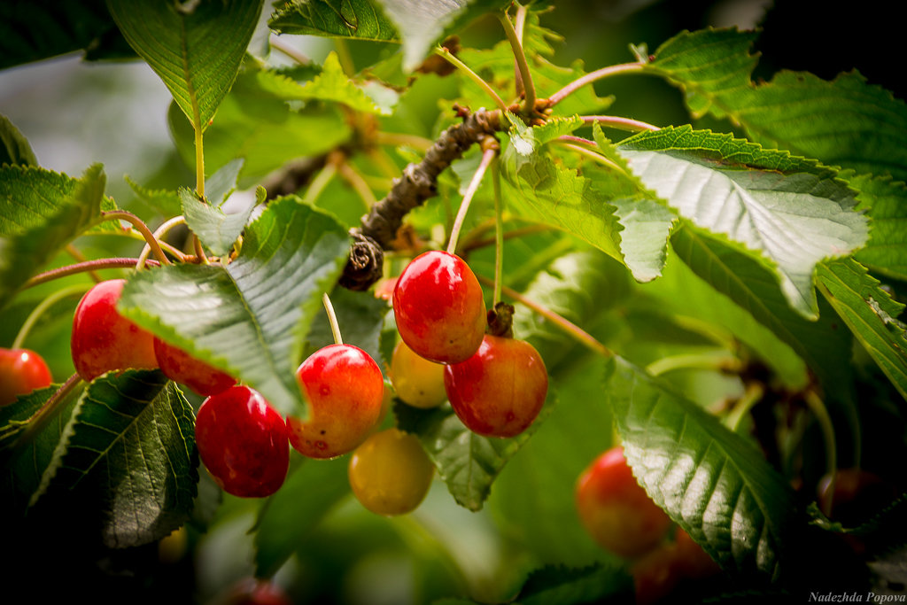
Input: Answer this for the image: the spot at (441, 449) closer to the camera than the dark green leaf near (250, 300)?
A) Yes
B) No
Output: B
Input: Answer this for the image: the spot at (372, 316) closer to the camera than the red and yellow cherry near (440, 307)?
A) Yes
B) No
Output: B
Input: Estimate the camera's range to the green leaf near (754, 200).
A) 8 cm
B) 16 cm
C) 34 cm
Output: B
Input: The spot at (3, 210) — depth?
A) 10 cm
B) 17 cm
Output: B
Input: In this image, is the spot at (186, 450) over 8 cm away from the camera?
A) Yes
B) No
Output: A
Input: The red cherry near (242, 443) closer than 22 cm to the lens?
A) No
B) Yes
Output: B
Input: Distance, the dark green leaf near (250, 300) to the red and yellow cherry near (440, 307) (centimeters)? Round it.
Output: 4 cm
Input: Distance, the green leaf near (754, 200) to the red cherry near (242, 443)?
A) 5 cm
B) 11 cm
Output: B
